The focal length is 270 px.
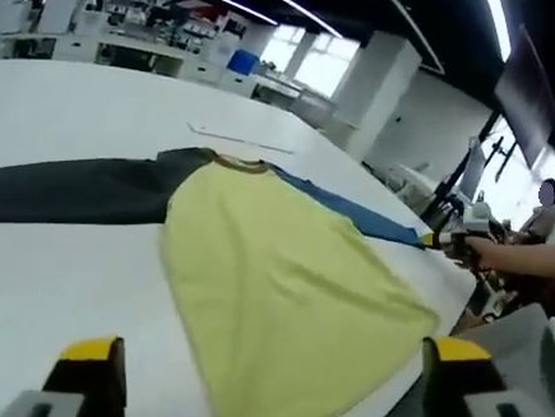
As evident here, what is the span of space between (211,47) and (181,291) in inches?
103.79

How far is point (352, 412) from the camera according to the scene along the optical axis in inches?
7.06

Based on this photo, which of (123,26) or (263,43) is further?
(263,43)

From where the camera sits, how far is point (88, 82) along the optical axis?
1.810ft

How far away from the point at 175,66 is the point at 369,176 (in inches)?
83.78

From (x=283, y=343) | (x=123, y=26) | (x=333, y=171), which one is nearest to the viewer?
(x=283, y=343)

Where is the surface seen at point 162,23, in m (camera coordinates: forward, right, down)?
(4.373, -2.396, -4.024)

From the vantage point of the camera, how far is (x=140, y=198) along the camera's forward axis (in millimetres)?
285

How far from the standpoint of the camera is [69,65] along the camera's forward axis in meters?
0.628

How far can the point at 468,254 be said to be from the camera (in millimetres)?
507

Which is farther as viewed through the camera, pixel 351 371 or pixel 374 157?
pixel 374 157

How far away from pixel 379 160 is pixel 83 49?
5.166 m

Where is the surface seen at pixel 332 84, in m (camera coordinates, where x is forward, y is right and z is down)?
(5.481, 1.224, -2.773)

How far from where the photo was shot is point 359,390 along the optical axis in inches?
7.95

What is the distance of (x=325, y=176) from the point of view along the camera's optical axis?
0.697 meters

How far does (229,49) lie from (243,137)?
218.7 cm

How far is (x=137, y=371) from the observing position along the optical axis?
13.9cm

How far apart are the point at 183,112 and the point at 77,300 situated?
566mm

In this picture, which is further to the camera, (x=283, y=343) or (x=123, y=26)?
(x=123, y=26)

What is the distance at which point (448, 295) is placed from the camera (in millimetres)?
473

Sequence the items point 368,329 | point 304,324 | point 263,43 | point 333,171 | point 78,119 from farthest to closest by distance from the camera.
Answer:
1. point 263,43
2. point 333,171
3. point 78,119
4. point 368,329
5. point 304,324

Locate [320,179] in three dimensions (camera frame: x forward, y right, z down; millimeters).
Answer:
(659, 107, -73)

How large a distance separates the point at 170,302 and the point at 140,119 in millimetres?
429
